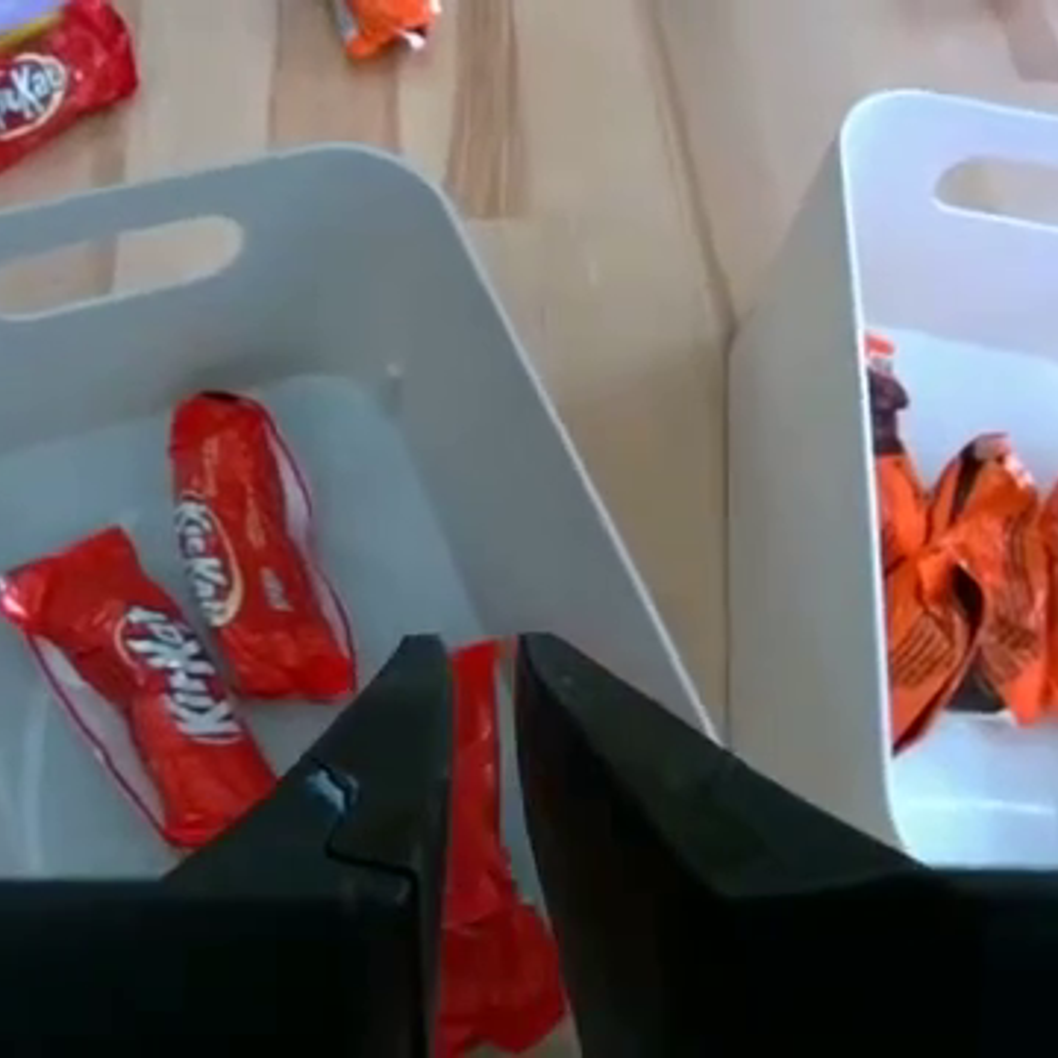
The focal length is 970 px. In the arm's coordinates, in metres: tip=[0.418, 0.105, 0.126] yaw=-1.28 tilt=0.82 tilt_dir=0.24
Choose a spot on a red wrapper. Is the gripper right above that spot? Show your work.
Red wrapper: at (477, 739)
Where the gripper would land: (427, 846)
Gap right in the image ~ 0.009 m
Gap up in the image ~ 0.020 m
Image right, in the arm's axes = (cos(yaw), sin(yaw)) = (cos(-1.28), sin(-1.28)) = (0.287, -0.958)
Image up, in the arm's axes = (-sin(yaw), cos(yaw)) = (0.958, 0.287)
Move = gap right * image right + gap up * image up = 0.009 * (0.287, -0.958) + 0.020 * (0.958, 0.287) = (0.022, -0.003) m
New position = tip + move = (0.418, 0.105) + (0.022, -0.003) = (0.440, 0.102) m
Length of the move = sqrt(0.022**2 + (-0.003)**2) = 0.022 m
Lined up (within 0.02 m)? 0.022 >= 0.02, so no
